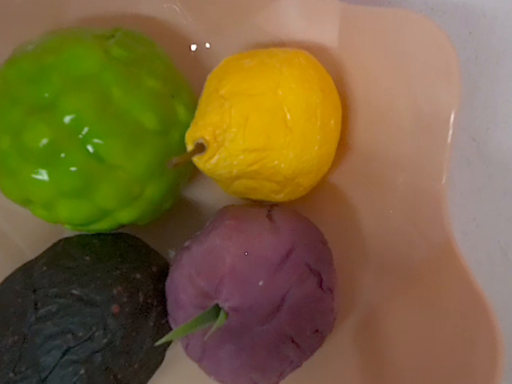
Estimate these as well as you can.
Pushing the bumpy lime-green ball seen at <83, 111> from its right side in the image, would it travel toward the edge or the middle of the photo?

the edge

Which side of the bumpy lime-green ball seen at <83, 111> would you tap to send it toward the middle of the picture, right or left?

left

